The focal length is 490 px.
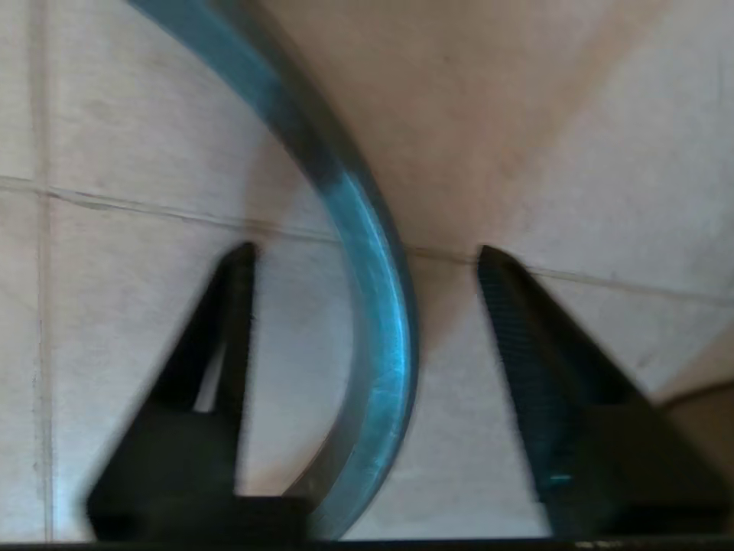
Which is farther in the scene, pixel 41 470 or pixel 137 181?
pixel 41 470

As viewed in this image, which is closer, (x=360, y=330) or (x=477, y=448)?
(x=360, y=330)

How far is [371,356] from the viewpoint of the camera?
5.24 inches

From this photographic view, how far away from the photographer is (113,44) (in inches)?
3.80

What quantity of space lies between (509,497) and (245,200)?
0.163 m

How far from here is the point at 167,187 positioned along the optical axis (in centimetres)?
11.6

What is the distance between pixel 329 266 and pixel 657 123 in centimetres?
8.9

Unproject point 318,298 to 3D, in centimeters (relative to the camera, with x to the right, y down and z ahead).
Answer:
(-1.4, 0.6, 13.5)

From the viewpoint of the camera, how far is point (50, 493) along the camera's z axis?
0.166 m

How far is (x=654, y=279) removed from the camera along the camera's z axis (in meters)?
0.151

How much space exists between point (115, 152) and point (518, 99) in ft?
0.309

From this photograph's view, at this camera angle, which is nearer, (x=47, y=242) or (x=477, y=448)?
(x=47, y=242)

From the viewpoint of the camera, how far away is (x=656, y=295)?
15.5cm

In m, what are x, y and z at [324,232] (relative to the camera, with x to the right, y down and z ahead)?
(-0.011, -0.011, 0.120)

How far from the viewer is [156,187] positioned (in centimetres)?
11.5

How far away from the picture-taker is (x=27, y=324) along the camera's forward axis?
127 mm

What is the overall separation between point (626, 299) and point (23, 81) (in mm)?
167

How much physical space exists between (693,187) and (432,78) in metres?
0.080

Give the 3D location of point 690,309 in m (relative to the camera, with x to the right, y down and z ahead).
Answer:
(0.102, 0.011, 0.160)

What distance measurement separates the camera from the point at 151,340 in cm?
13.9
